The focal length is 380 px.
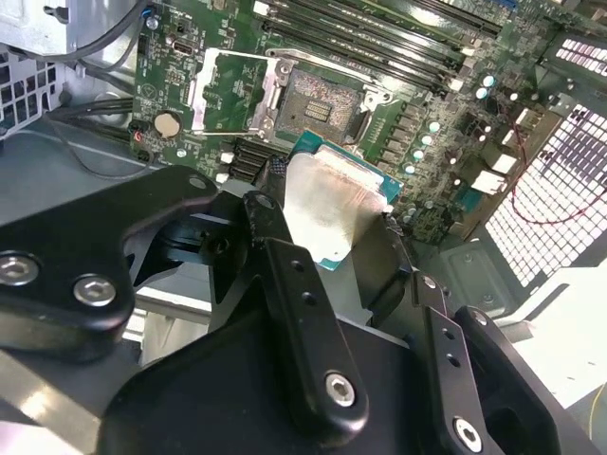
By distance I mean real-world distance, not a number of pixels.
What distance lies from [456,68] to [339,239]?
0.625 ft

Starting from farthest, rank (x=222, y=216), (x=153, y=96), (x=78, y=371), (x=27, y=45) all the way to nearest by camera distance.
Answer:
1. (x=153, y=96)
2. (x=27, y=45)
3. (x=222, y=216)
4. (x=78, y=371)

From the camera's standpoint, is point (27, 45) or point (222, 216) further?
point (27, 45)

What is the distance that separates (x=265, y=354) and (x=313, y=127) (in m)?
0.259

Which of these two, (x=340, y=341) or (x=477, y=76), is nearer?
(x=340, y=341)

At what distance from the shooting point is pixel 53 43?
0.661ft

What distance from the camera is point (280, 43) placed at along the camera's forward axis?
274 mm

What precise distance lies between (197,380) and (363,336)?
4.0 cm

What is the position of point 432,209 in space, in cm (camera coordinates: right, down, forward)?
(12.3, -1.6, 35.4)

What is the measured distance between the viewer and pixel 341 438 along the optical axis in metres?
0.057

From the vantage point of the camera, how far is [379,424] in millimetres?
66

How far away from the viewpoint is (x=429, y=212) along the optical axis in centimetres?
35.7

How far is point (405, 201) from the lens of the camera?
1.146ft

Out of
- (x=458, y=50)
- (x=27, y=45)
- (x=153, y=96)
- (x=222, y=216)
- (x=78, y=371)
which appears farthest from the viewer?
(x=153, y=96)

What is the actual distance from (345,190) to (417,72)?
184 mm

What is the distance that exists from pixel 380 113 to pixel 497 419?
9.92 inches

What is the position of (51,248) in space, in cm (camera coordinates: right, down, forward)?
(-4.2, 0.4, 6.3)

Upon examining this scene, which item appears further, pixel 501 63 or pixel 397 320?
pixel 501 63

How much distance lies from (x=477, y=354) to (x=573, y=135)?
22.8 centimetres

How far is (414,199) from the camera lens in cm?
34.8

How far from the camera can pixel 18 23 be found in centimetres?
19.6

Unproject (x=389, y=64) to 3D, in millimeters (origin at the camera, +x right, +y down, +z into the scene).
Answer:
(65, -120, 279)

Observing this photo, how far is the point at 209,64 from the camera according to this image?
24.2 centimetres
